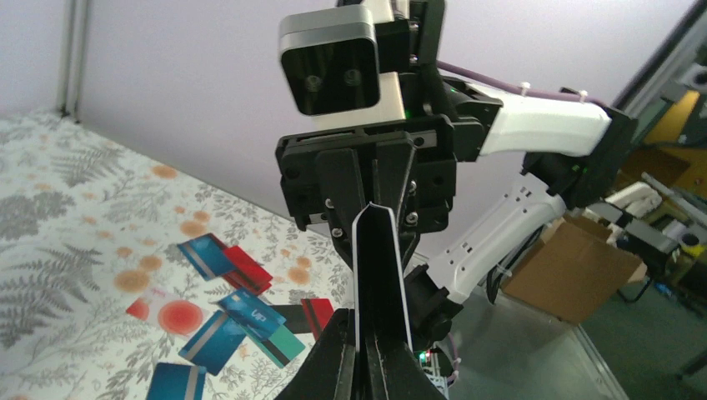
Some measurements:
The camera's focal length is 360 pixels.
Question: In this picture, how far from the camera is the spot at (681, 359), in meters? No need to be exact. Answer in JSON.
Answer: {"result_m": 2.85}

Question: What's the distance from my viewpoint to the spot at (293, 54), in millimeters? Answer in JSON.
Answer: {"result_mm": 150}

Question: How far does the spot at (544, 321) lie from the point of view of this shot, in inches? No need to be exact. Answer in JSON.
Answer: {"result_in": 34}

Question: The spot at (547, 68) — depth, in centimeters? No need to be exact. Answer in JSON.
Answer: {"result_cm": 66}

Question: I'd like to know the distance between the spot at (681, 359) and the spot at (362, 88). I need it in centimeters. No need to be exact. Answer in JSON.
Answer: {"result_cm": 396}

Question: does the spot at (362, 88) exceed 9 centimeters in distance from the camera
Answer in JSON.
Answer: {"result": true}

